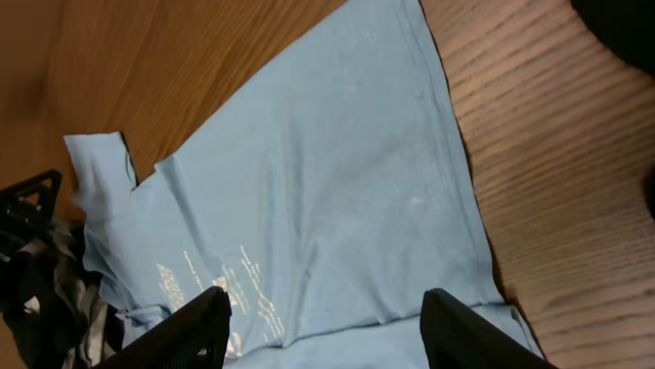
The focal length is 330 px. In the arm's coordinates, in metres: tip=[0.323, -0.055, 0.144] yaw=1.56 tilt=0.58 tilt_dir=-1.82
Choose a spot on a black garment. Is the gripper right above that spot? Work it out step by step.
Black garment: pixel (619, 19)
Where the gripper would land: (450, 178)
Gap right in the picture ≈ 0.067 m
Gap up in the picture ≈ 0.089 m
Picture right, in the arm's axes = (cos(yaw), sin(yaw)) = (cos(1.56), sin(1.56)) = (0.011, 1.000)
Picture up, in the arm's axes = (-sin(yaw), cos(yaw)) = (-1.000, 0.011)
Move = gap right · picture right + gap up · picture up = 0.067 · (0.011, 1.000) + 0.089 · (-1.000, 0.011) = (-0.088, 0.068) m
Target = tip + move = (0.323, -0.055) + (-0.088, 0.068) = (0.235, 0.013) m
Distance to move = √((-0.088)² + 0.068²) = 0.111 m
Lined up (within 0.02 m)? 0.111 ≥ 0.02, so no
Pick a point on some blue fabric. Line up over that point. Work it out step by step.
Blue fabric: pixel (305, 209)
Where the gripper would land: (450, 178)
Gap right in the picture ≈ -0.119 m
Gap up in the picture ≈ -0.049 m
Picture right, in the arm's axes = (cos(yaw), sin(yaw)) = (cos(1.56), sin(1.56)) = (0.011, 1.000)
Picture up, in the arm's axes = (-sin(yaw), cos(yaw)) = (-1.000, 0.011)
Move = gap right · picture right + gap up · picture up = -0.119 · (0.011, 1.000) + (-0.049) · (-1.000, 0.011) = (0.048, -0.120) m
Target = tip + move = (0.323, -0.055) + (0.048, -0.120) = (0.371, -0.175) m
Distance to move = √(0.048² + (-0.120)²) = 0.129 m
Already lined up (within 0.02 m)? 0.129 ≥ 0.02, so no
